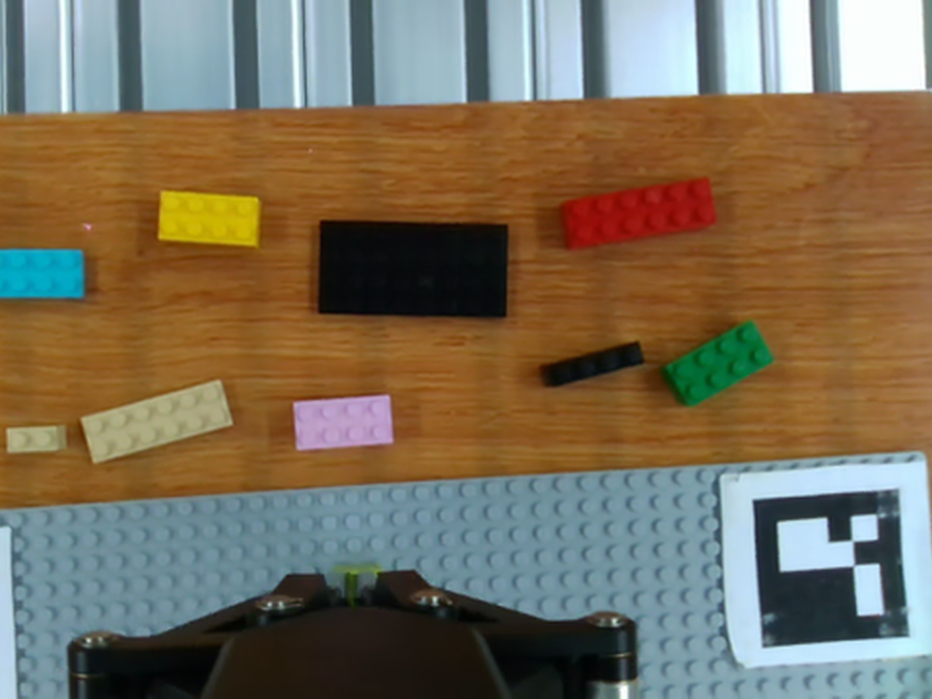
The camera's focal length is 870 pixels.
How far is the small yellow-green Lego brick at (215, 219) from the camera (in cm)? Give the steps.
Physical size ≈ 3.2 cm
Endpoints: (159, 215), (256, 222)
Size in the image = sqrt((256 - 159)^2 + (222 - 215)^2) = 97 px
Distance = focal length * physical size / size in the image = 870 * 3.2 / 97 = 28.7 cm
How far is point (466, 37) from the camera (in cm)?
30.5
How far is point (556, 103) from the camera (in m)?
0.30
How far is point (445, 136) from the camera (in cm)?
30.3
